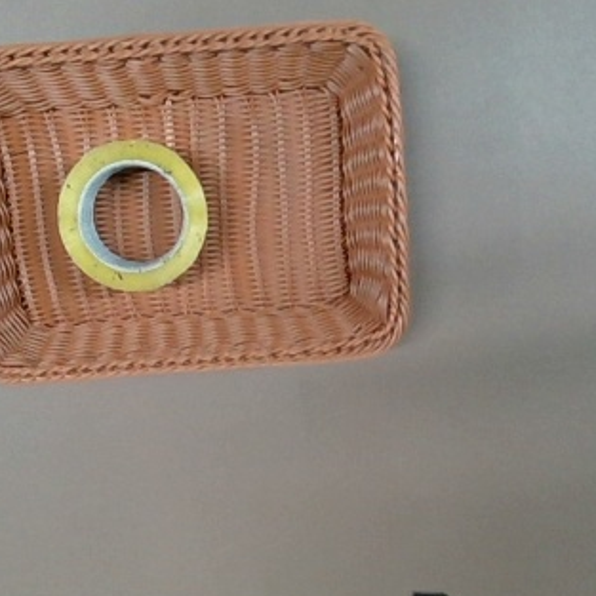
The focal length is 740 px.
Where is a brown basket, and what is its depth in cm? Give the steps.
Position in the image: (282, 113)
Edge pixels: (156, 37), (181, 367)
Size in pixels = √((181 − 156)² + (367 − 37)²) = 331 px
True size ≈ 24.2 cm
Depth = focal length × true size ÷ size in pixels = 740 × 24.2 ÷ 331 = 54.1 cm
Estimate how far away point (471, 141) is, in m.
0.60
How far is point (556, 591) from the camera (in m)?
0.69
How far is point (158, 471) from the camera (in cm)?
65.5
